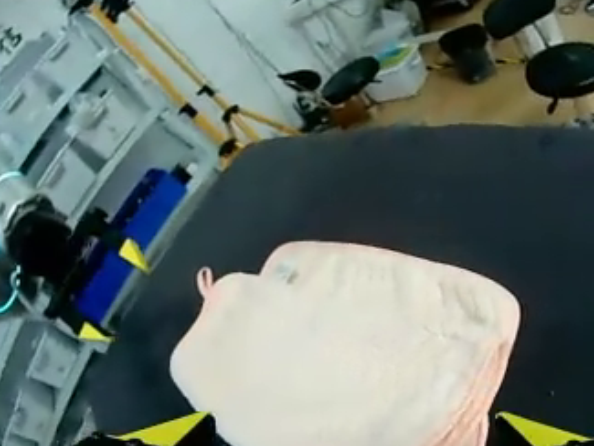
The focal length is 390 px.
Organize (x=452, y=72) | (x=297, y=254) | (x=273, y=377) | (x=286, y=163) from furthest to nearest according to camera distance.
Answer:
(x=452, y=72), (x=286, y=163), (x=297, y=254), (x=273, y=377)

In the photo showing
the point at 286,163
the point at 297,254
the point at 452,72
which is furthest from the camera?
the point at 452,72

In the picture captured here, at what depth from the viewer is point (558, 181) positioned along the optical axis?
287 millimetres

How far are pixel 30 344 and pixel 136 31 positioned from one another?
1.744m

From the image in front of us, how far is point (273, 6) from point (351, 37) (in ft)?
1.879

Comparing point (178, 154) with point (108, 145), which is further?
point (178, 154)

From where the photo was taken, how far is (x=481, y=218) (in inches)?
12.74

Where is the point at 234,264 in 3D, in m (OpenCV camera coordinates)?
(-0.095, 0.060, 0.582)

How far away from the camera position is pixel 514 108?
55.55 inches

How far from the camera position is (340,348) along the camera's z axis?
319mm

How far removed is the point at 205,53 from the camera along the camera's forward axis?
2152mm

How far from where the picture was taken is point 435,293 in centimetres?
29.5

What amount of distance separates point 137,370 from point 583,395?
660 mm

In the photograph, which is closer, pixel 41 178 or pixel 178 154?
pixel 41 178

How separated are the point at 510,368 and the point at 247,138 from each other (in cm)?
214.2

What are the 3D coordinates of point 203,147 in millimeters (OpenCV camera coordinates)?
(-479, -394, 1912)

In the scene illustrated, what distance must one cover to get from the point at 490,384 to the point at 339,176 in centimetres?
37.0

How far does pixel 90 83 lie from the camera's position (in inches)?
63.98

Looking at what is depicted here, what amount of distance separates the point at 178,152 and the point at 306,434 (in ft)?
6.508

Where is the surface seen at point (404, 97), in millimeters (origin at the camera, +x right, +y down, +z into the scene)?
(571, -715, 2017)

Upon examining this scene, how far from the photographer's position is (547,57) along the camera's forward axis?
98.0cm

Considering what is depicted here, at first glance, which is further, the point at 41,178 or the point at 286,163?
the point at 41,178

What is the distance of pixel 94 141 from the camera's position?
1622 mm
